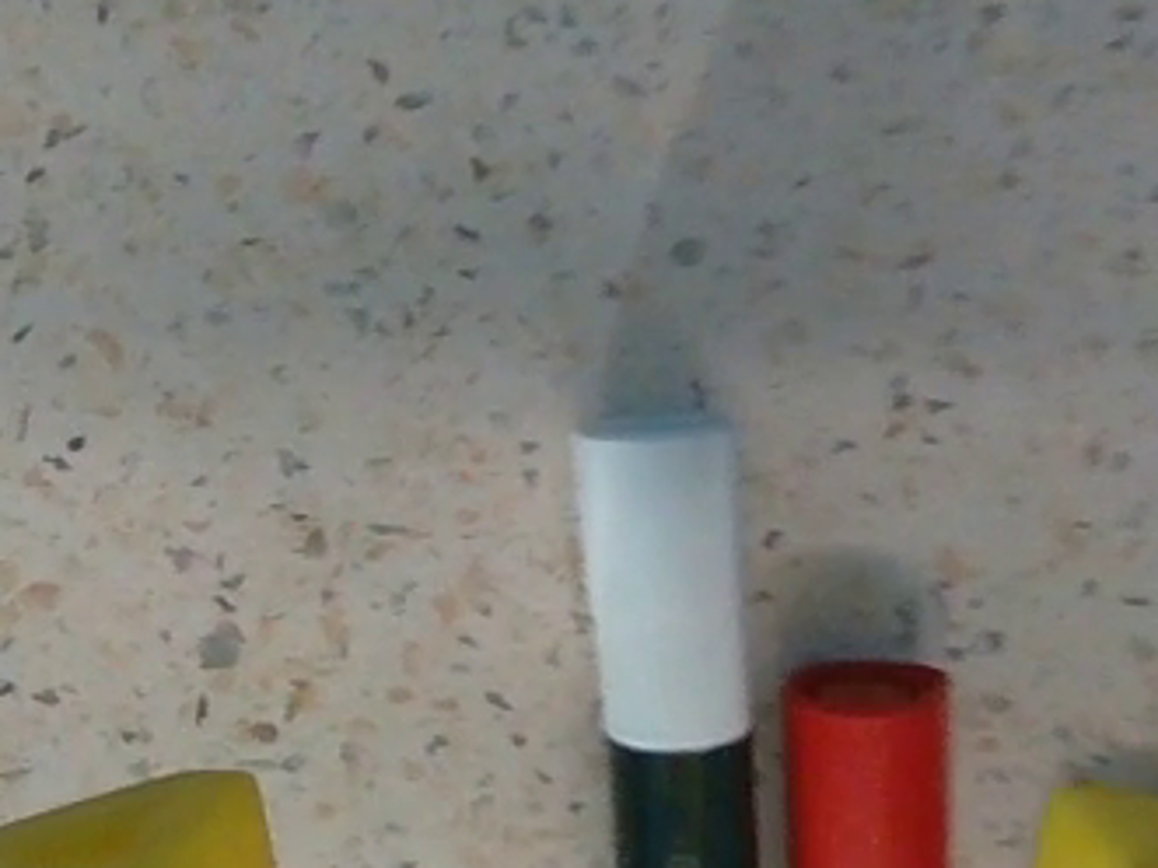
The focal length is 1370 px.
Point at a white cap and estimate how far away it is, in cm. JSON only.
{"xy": [662, 582], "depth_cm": 13.3}
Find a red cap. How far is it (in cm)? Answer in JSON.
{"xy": [865, 862], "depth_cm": 13.4}
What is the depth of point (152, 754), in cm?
13.9
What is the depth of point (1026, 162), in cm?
14.4
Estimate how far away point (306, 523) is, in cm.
13.9
